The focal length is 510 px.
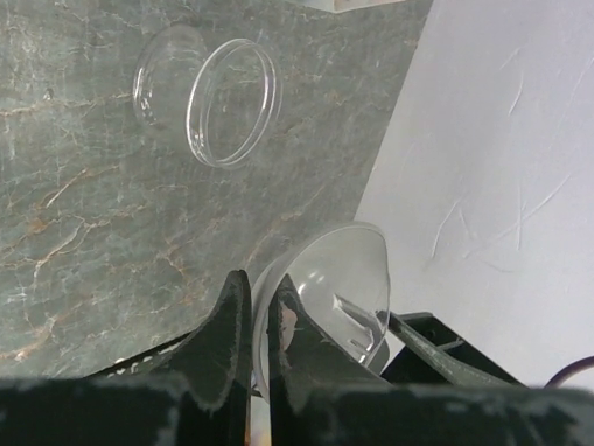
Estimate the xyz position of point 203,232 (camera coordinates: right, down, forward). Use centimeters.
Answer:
(-8.6, 0.9, 45.6)

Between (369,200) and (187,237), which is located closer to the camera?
(187,237)

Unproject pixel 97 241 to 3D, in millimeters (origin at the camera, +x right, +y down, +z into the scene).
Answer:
(-137, 12, 338)

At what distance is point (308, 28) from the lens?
0.48 metres

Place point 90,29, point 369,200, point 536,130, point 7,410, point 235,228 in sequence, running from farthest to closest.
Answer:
1. point 369,200
2. point 536,130
3. point 235,228
4. point 90,29
5. point 7,410

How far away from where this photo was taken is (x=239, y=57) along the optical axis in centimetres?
40.1

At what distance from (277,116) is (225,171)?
8.2 centimetres

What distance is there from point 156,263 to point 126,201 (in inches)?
3.10

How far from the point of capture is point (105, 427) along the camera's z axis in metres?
0.03

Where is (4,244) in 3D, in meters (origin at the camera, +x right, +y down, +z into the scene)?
(-0.165, 0.012, 0.273)

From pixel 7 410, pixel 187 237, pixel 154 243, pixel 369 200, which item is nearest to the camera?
pixel 7 410

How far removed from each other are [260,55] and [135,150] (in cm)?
14.8

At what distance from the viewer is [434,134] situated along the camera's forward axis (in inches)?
32.69

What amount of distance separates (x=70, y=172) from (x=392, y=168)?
0.64m

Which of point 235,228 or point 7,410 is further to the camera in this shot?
point 235,228

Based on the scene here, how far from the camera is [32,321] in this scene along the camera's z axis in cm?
31.4

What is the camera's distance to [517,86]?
2.549ft

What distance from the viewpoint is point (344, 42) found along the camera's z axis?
0.56 metres

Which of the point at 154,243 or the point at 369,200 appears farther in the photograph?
the point at 369,200

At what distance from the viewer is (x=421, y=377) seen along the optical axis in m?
0.27

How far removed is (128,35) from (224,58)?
100 millimetres

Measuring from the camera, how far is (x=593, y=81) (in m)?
0.74

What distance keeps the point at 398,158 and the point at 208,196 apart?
492mm
